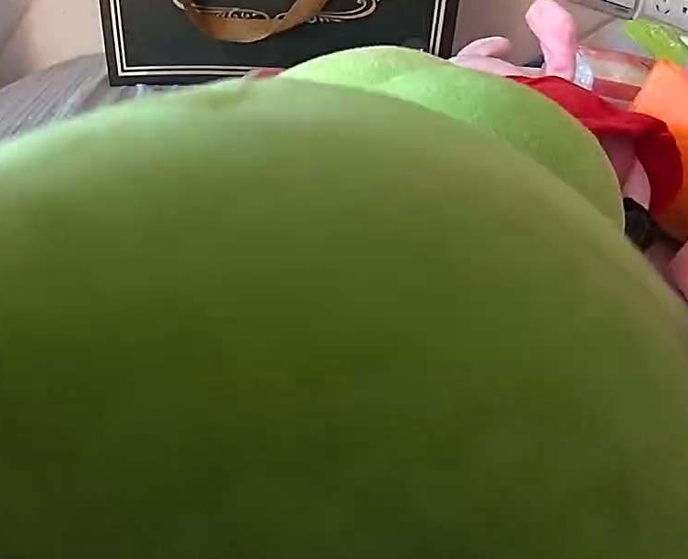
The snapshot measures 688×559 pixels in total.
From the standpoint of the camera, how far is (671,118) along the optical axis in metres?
0.28

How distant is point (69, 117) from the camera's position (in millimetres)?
384

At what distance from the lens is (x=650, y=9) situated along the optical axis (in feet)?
1.60

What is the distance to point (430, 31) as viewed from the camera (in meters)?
0.41

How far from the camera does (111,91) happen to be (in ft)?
1.38

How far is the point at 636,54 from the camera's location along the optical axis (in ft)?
1.25

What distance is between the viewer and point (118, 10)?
0.39m

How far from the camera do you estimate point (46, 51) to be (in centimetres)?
50.2

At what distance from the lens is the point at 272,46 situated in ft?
1.34

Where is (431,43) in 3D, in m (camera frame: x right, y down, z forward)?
(0.072, -0.186, 0.413)

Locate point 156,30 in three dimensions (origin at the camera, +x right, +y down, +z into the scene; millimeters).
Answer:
(-140, -204, 401)

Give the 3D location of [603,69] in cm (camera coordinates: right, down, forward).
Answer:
(18.8, -15.4, 35.3)
